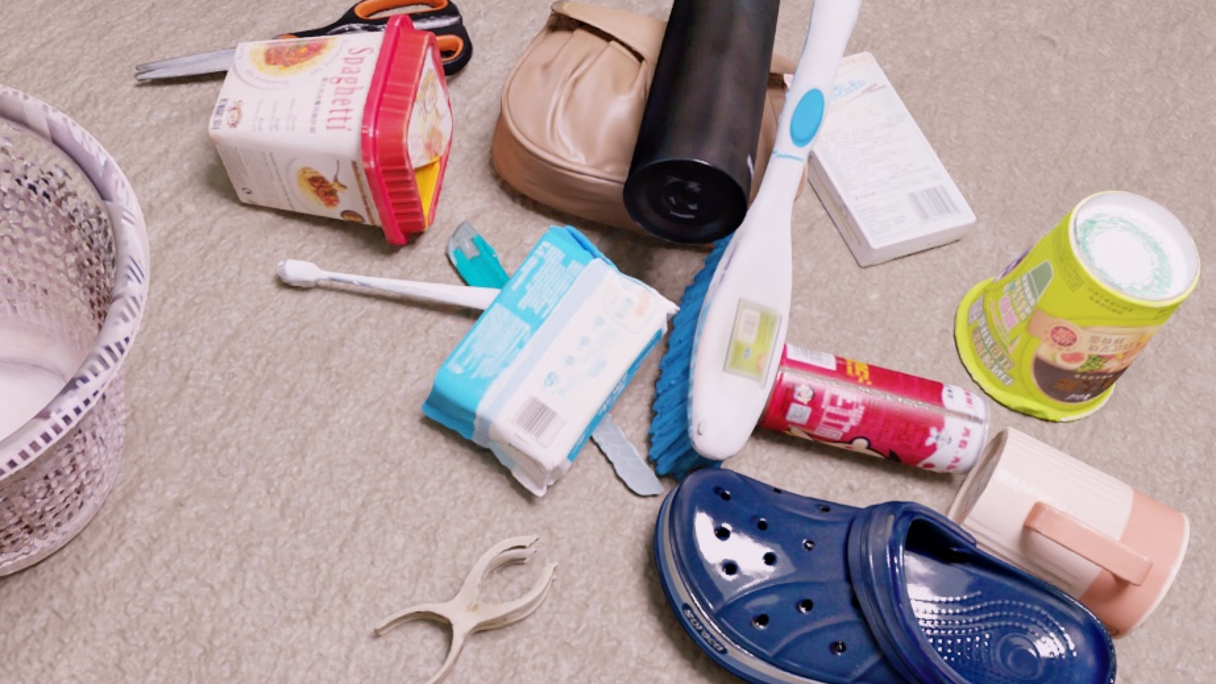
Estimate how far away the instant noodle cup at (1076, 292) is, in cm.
74.6
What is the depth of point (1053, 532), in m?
0.632
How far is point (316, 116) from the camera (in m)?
0.693
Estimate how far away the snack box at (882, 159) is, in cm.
84.5
